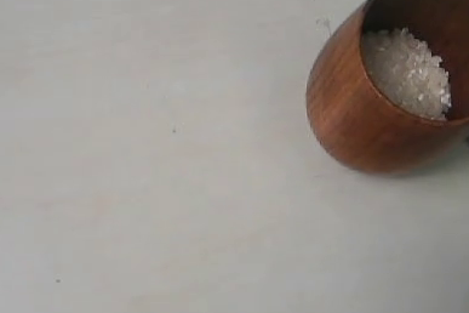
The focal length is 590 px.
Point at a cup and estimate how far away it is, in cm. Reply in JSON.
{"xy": [365, 131], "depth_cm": 25.2}
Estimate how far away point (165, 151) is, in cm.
30.1
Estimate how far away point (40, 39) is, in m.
0.308
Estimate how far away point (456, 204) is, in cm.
31.0
